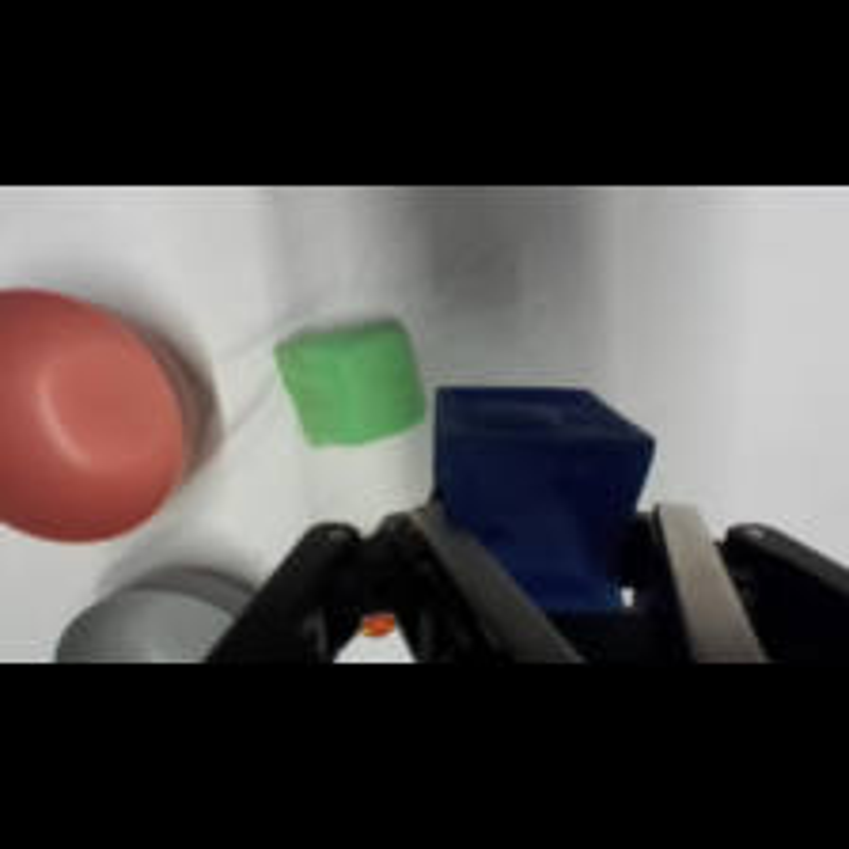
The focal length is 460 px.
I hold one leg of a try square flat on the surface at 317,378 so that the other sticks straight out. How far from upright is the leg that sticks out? 35°.
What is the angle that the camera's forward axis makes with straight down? 14°.
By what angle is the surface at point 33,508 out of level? 68°.
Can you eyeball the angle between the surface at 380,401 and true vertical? 58°.
